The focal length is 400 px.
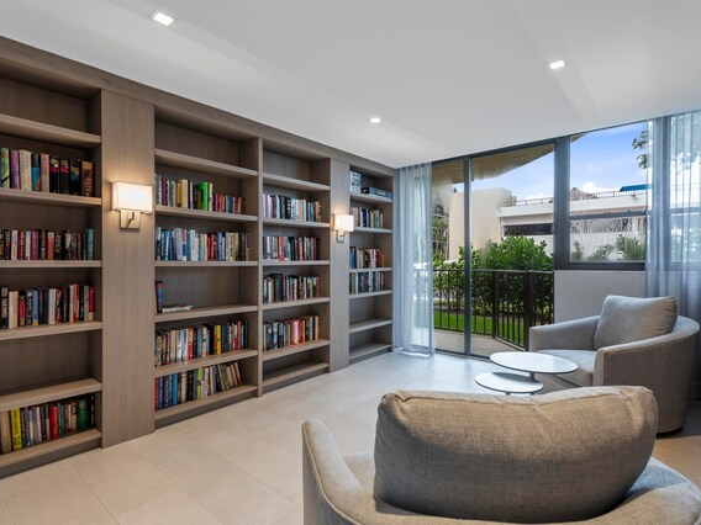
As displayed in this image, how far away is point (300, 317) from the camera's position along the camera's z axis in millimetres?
4433

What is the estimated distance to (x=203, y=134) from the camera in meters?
3.58

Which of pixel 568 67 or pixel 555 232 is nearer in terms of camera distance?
pixel 568 67

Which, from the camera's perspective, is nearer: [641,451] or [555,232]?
[641,451]

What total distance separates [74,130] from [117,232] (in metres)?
0.77

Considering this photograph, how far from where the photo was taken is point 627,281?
369 centimetres

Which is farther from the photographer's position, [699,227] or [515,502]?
[699,227]

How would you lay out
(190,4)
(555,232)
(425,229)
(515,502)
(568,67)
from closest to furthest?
(515,502), (190,4), (568,67), (555,232), (425,229)

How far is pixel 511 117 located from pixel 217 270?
9.55 ft

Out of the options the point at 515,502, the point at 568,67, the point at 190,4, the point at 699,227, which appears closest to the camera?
the point at 515,502

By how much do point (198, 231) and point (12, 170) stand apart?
52.5 inches

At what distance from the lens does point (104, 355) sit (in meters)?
2.68

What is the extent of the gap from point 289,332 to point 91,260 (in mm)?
1939

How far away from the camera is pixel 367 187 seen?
200 inches

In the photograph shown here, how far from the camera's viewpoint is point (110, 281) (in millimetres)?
2700

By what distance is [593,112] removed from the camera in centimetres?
333

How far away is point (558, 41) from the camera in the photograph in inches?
89.1

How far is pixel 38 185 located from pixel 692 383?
510 cm

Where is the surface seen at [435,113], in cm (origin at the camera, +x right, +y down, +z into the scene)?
(71, -124, 337)

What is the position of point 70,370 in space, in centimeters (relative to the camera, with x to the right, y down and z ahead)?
(-193, 74, 282)

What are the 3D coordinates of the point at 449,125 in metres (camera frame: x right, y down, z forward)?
(0.90, -1.24, 3.65)

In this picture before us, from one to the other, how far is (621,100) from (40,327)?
4.33m

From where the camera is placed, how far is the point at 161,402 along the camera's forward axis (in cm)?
310
